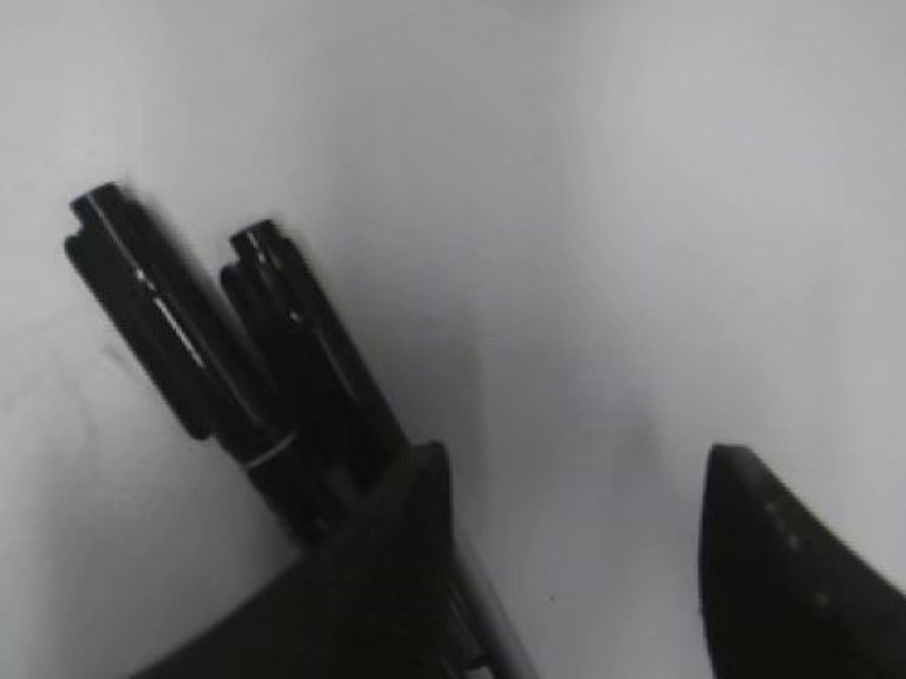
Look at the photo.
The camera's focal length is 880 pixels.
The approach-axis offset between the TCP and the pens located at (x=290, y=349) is 3.6 centimeters.
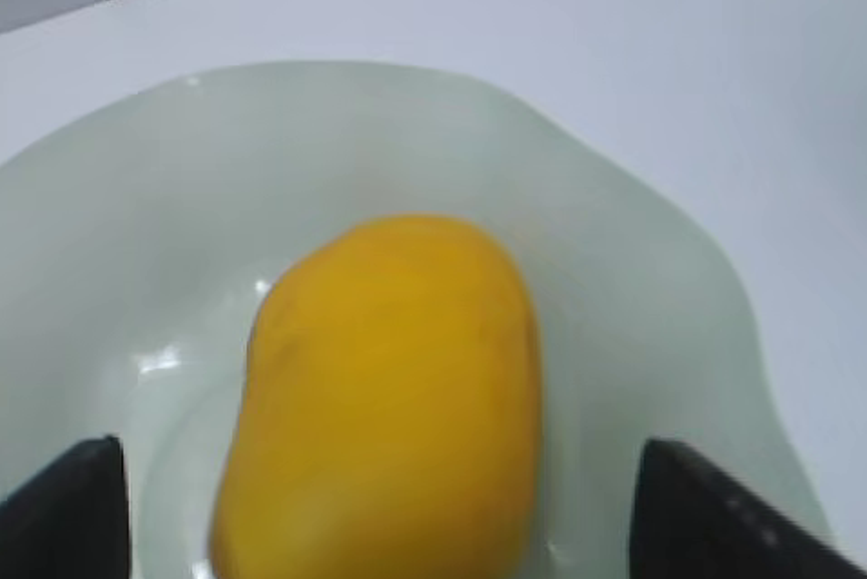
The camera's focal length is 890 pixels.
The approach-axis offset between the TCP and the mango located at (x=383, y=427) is 5.6 centimeters.
